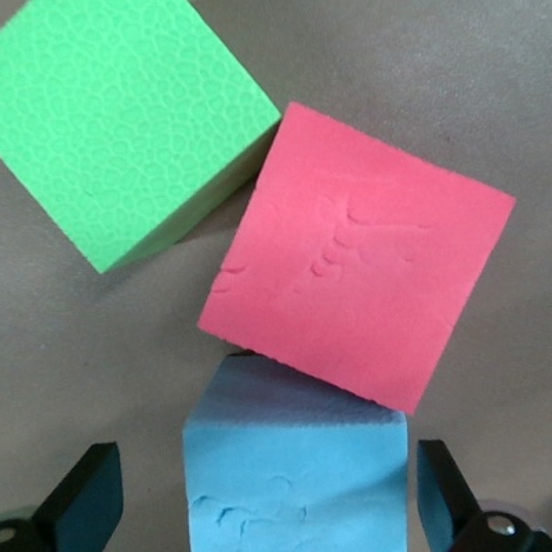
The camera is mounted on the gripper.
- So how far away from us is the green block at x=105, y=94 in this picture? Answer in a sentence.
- It's roughly 12.7 cm from the lens.
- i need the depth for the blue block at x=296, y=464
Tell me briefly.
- Close to 14.1 cm.
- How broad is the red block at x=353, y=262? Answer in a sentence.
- That'd be about 5.8 cm.
